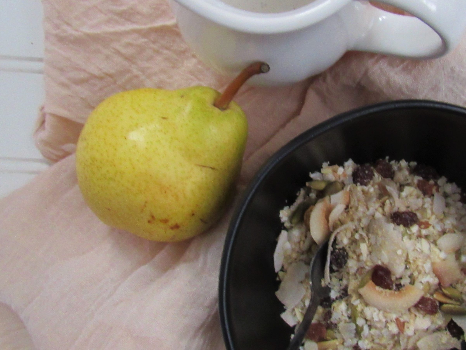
Question: How far is the pear stem near (239, 83) from me, looking through this camera, in mm? Digits only.
Answer: 265

Question: How far is the spot at pixel (161, 174) from me, looking through this camera, in mm? Digits only.
Answer: 269

Question: How far is the yellow pear near (163, 158) from me, looking through this camera, in mm? Digits only.
Answer: 269

Question: How far is the spot at pixel (400, 47) from me, looking through this camera, in mm? Digits only.
Answer: 269

